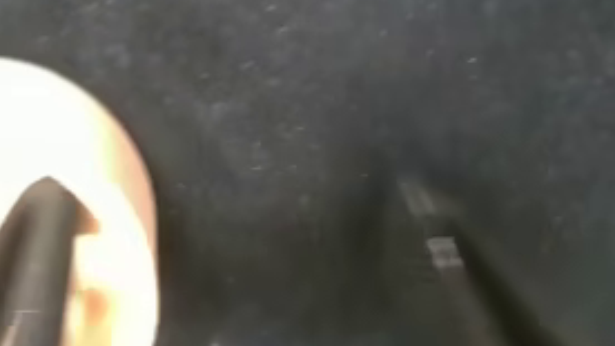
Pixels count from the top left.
Query: Roughly how far is the spot at (139, 248) from the spot at (212, 255) in the actual scene in m? Tell me briefly.
Result: A string stretched from the spot at (139, 248) to the spot at (212, 255) would measure 0.030 m.
Query: I'm wondering how far the spot at (424, 184) is from the spot at (108, 101). (Unit: m) Tell me briefly.
Result: The spot at (424, 184) lies at a distance from the spot at (108, 101) of about 0.056 m.
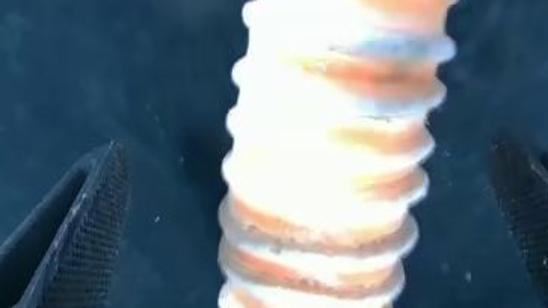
Query: Roughly how far is the spot at (424, 97) from the spot at (305, 29) in the actual scene in m? Tell me briefly.
Result: A string stretched from the spot at (424, 97) to the spot at (305, 29) would measure 0.037 m.
Query: I'm wondering how far the spot at (166, 23) is from the spot at (456, 65). (Unit: m) Tell me briefly.
Result: The spot at (166, 23) lies at a distance from the spot at (456, 65) of about 0.096 m.
